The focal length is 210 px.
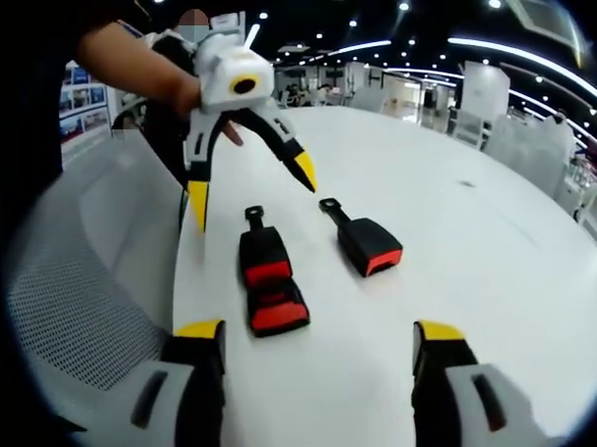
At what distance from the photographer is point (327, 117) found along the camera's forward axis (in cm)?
108.7

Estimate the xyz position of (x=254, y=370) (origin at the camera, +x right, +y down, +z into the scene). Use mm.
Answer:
(-38, 120, 136)

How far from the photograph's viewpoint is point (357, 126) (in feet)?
2.743

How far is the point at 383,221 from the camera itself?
281 mm

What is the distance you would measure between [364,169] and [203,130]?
0.350 meters

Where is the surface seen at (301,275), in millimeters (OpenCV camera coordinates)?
(3, 56, 215)

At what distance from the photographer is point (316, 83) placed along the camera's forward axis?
537.0 centimetres

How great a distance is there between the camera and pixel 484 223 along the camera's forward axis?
0.854 feet

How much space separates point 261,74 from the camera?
0.519 ft

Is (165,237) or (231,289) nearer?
(231,289)

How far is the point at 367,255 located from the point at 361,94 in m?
1.822

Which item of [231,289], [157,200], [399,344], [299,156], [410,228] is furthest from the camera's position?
[157,200]

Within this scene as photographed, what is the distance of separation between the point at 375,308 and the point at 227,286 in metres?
0.155

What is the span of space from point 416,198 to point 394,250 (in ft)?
0.631

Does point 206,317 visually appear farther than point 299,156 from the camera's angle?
No

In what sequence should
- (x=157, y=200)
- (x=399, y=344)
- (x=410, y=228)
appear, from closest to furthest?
(x=399, y=344)
(x=410, y=228)
(x=157, y=200)

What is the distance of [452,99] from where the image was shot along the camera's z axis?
3.639 meters

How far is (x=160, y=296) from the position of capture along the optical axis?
211 mm

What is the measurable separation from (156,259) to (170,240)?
5.5 centimetres

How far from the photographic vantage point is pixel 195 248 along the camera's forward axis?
26.0 centimetres

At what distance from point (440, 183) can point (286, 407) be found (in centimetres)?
47.9

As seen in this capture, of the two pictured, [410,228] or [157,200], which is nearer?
[410,228]

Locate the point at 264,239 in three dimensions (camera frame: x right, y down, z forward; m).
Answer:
(-0.037, 0.017, 0.223)
